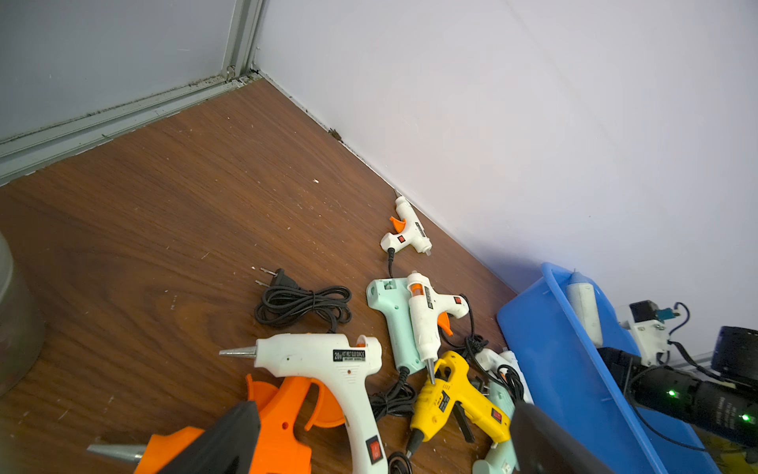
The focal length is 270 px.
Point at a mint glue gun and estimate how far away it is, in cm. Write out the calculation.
Position in the image: (388, 295)
Endpoints: (385, 279), (402, 366)
Size in pixels = √((402 - 385)² + (366 - 279)²) = 89 px
Actual size ≈ 10.2 cm
Distance from the camera = focal length × actual size / size in pixels = 270 × 10.2 / 89 = 30.9 cm
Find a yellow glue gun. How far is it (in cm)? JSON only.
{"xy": [451, 395], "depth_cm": 29.9}
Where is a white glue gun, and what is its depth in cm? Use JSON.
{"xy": [317, 356], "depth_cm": 20.7}
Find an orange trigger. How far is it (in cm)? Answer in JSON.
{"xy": [443, 320], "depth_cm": 34.4}
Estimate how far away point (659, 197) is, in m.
0.463
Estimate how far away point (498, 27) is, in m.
0.384
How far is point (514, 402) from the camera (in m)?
0.366
